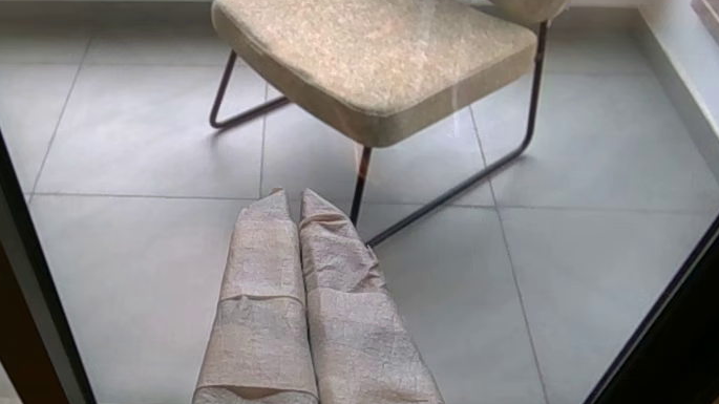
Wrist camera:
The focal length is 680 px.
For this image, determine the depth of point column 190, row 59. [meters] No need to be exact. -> 1.9 meters
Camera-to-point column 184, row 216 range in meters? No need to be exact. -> 1.5 meters
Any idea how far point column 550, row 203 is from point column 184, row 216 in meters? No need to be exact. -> 0.8 meters
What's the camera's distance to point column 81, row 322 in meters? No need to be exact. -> 1.3 meters
